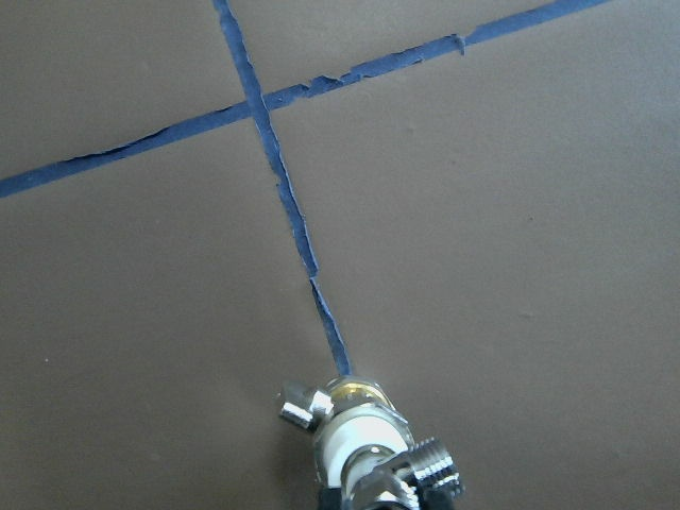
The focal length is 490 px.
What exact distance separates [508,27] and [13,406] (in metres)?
0.361

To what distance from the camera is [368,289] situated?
0.282 m

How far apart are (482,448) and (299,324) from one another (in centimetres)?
12.5

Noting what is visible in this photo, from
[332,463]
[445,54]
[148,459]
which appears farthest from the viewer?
[445,54]

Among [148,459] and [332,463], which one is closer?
[332,463]

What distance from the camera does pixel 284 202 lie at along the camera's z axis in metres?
0.285

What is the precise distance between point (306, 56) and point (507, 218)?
5.98 inches

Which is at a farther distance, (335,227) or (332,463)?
(335,227)

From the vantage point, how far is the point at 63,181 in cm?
28.2

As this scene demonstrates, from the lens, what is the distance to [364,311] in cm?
28.1

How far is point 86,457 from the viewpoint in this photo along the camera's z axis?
0.271 meters

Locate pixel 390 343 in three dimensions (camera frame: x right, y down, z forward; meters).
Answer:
(0.028, 0.052, 0.281)

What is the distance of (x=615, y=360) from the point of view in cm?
28.3

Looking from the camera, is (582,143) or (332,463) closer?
(332,463)

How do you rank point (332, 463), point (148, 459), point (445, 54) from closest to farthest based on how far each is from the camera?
point (332, 463) < point (148, 459) < point (445, 54)

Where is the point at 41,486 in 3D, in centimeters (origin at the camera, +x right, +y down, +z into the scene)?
(-16.5, 12.8, 26.9)

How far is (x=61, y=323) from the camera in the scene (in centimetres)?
27.6

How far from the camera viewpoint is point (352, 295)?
0.282 metres

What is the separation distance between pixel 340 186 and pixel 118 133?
0.132 m

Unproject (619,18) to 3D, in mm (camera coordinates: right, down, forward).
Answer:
(170, -143, 298)

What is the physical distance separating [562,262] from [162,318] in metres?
0.233

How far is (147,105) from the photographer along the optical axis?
0.286 m

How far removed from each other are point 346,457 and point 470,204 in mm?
163
